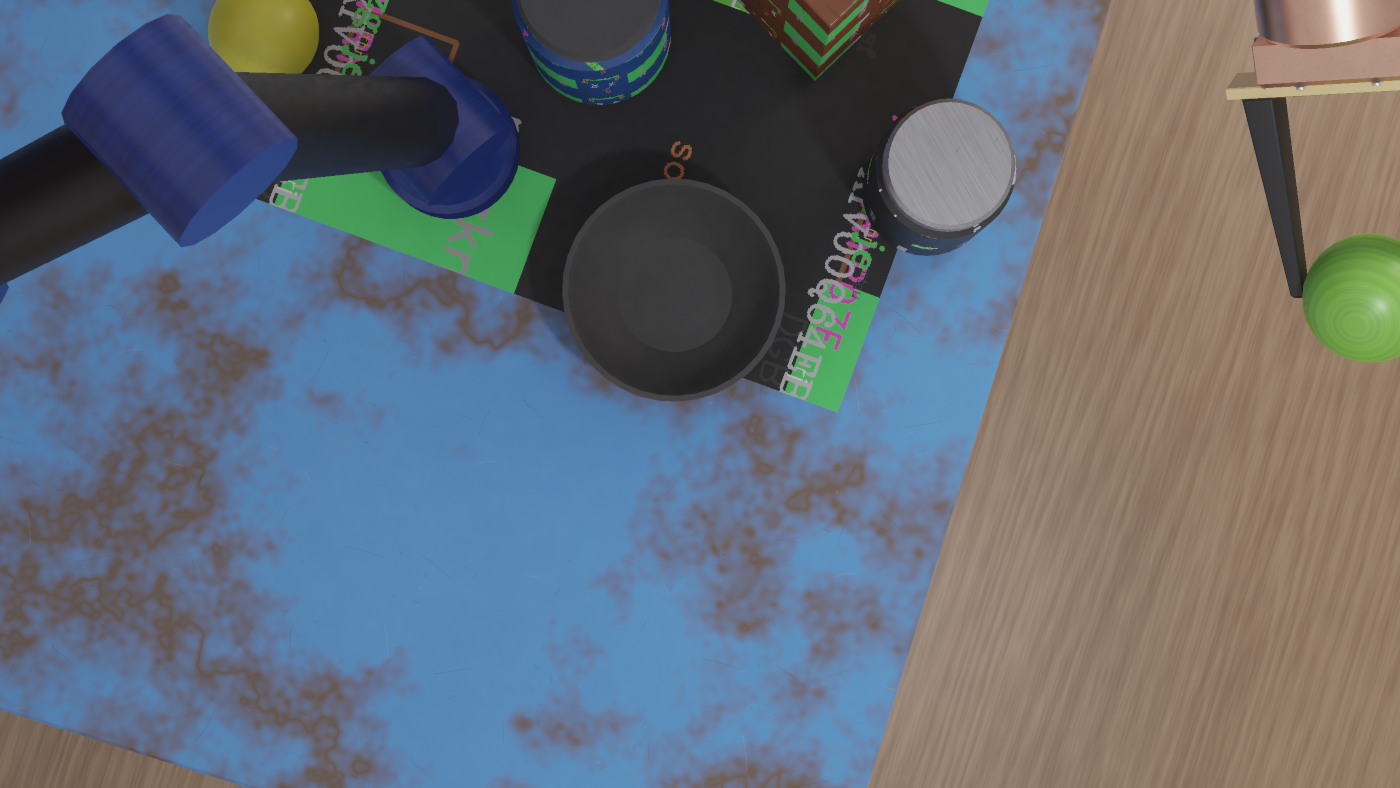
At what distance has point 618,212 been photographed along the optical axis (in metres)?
1.26

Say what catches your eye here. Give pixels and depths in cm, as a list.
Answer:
- bowl [673,290]: 128.8 cm
- jar [938,176]: 116.7 cm

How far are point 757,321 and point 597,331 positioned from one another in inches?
3.28

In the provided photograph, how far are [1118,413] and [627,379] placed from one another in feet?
2.85

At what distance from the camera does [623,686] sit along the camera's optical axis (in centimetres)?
128.7

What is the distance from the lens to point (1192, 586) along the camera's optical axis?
203.5cm

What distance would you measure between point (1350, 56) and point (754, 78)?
0.33m

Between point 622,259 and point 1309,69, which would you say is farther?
point 622,259

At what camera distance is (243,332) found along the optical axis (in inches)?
50.87

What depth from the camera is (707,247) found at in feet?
4.23

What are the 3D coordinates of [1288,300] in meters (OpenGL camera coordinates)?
(0.490, 0.078, -2.041)

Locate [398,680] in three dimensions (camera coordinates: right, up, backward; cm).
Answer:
(-15.8, -15.0, -128.7)

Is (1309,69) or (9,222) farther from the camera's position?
(1309,69)

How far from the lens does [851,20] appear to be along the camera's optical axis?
1.18 m

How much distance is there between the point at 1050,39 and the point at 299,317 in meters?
0.42

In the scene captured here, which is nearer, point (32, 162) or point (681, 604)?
point (32, 162)

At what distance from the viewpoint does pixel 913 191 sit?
116.7 centimetres

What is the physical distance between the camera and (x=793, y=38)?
1.24m
